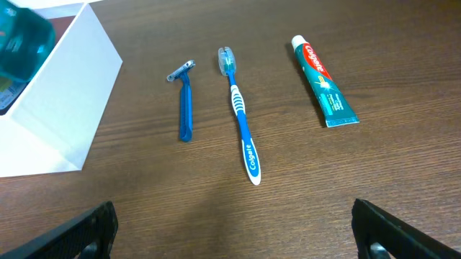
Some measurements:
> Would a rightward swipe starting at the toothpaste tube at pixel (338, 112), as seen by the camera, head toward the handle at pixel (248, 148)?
No.
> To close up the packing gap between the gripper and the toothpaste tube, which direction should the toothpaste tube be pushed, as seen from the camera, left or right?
Left.
